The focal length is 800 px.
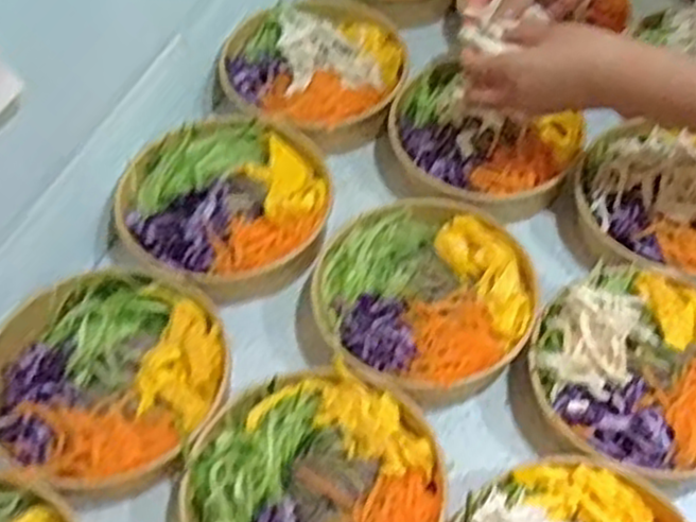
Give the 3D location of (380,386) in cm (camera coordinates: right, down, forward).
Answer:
(2.4, 9.1, 57.5)

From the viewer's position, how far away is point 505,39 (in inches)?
25.87

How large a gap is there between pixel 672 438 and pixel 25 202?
509 millimetres

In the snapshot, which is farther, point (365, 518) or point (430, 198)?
point (430, 198)

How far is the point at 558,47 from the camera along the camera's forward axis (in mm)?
585

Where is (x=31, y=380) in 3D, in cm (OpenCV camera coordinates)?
(-22.1, 8.5, 58.7)

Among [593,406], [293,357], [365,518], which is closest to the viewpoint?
[365,518]

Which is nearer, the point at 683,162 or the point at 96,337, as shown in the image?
the point at 96,337

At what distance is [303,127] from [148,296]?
0.689 feet

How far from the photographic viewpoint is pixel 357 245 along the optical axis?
66.0 cm

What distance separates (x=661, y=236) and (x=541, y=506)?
26.9 cm

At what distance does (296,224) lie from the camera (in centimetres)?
65.8

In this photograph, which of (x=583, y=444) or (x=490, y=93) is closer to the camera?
(x=583, y=444)

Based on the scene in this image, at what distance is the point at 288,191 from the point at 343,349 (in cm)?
17.1

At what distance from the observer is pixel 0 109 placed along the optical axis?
0.561 m

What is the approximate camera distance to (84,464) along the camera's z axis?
553 millimetres

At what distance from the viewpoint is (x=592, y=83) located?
594 millimetres

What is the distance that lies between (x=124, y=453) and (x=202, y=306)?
130 mm

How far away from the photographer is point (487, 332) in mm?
605

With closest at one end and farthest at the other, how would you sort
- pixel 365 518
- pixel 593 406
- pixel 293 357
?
pixel 365 518 → pixel 593 406 → pixel 293 357

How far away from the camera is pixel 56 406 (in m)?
0.571

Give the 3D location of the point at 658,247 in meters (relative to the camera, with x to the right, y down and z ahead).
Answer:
(0.259, -0.012, 0.654)

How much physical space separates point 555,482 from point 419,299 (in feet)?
0.573
